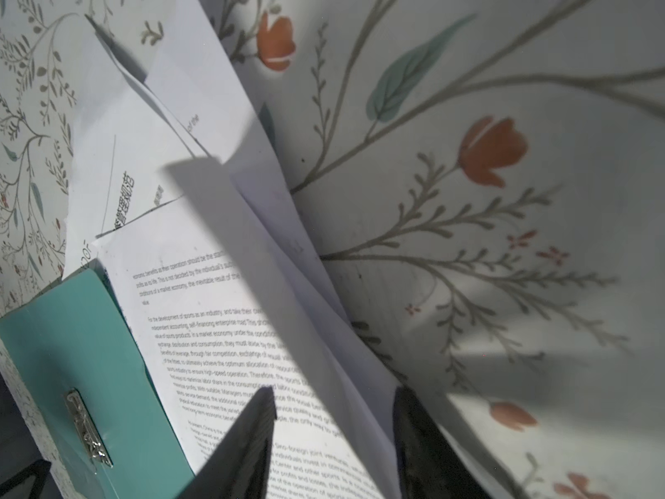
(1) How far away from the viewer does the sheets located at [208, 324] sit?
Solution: Approximately 5.9in.
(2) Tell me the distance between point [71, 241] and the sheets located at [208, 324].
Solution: Approximately 5.9in.
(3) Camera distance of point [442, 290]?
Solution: Approximately 3.4in.
